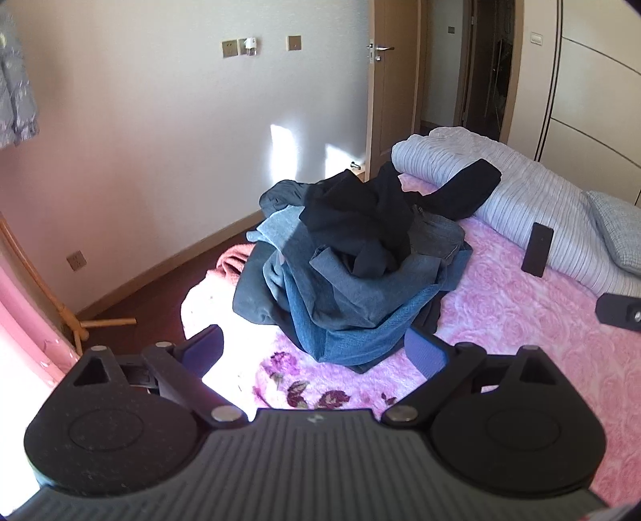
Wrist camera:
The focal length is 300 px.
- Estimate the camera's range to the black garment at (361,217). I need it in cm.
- roughly 47.4 cm
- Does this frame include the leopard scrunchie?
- no
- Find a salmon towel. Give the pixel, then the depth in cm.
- (234,261), 59.1 cm
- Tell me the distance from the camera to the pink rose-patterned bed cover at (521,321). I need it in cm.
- roughly 56.8 cm
